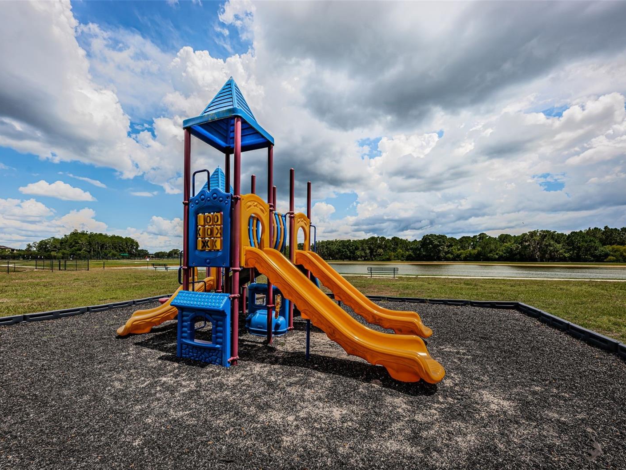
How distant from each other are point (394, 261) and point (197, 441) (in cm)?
7213

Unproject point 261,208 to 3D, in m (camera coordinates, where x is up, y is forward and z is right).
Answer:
(0.64, 6.67, -1.28)

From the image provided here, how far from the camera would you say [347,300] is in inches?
282

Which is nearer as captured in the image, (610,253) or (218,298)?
(218,298)

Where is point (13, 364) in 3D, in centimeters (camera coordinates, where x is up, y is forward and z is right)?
(-241, 489, -560)

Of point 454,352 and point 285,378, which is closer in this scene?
point 285,378

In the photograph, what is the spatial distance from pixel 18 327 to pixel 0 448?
6.37 metres

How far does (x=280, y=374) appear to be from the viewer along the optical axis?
4809 mm

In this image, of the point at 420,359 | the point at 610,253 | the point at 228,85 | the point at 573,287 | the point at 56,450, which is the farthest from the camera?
the point at 610,253

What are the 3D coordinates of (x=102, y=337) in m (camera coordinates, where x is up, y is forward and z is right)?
(-2.52, 6.53, -5.21)

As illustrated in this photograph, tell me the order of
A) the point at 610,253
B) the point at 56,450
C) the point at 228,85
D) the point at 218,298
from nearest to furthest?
the point at 56,450 → the point at 218,298 → the point at 228,85 → the point at 610,253

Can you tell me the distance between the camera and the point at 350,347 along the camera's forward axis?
4.90 metres

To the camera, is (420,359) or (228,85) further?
(228,85)

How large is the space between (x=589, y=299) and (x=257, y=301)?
14.3 meters

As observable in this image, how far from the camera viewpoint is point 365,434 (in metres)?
3.23

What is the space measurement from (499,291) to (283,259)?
45.9ft

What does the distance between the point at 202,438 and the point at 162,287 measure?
1464 cm

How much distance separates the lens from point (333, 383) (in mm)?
4521

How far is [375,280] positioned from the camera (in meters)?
20.9

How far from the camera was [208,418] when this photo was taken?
136 inches

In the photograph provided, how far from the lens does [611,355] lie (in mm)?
5785

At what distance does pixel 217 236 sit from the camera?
5.85 meters

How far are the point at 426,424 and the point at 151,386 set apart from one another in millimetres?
4089
